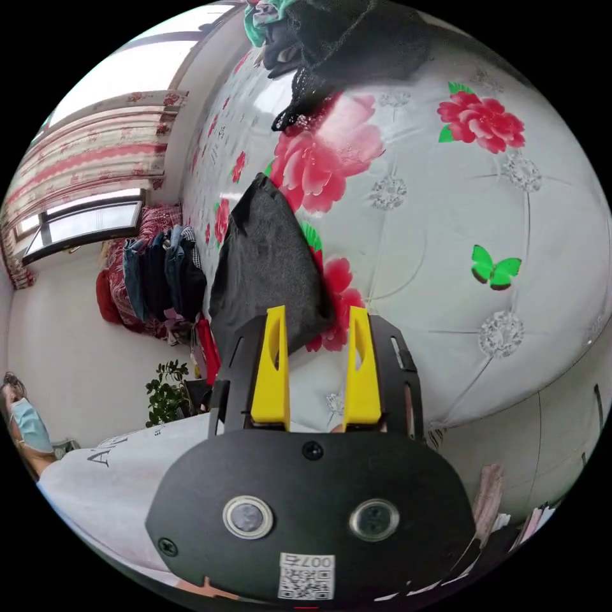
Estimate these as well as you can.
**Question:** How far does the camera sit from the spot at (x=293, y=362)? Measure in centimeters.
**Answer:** 24.0

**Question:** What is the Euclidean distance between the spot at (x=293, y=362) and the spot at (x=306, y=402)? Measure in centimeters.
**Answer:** 6.0

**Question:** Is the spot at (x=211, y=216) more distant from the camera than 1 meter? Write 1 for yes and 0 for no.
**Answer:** 0

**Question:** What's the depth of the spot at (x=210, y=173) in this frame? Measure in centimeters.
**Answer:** 48.6

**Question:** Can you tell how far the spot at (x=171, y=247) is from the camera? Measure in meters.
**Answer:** 0.542

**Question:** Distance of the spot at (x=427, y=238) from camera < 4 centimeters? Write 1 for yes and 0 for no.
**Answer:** 0

